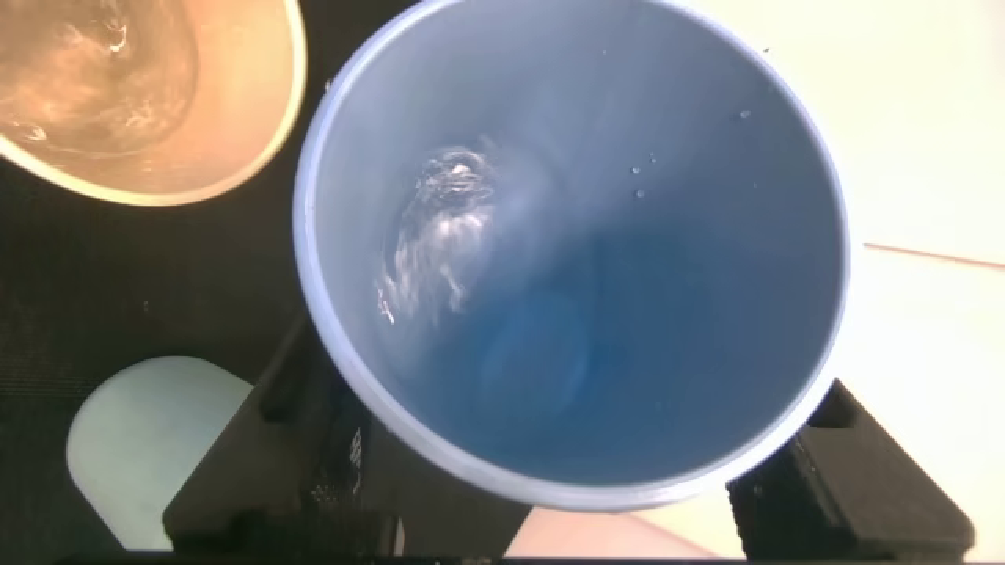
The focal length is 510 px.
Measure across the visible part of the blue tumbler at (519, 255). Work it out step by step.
Physical size ≈ 8.1 cm
Opposite edges: (296, 255), (848, 255)
Size in the image = 848 − 296 = 552 px
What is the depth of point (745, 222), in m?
0.10
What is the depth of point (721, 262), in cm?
10.3
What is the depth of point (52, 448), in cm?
20.1
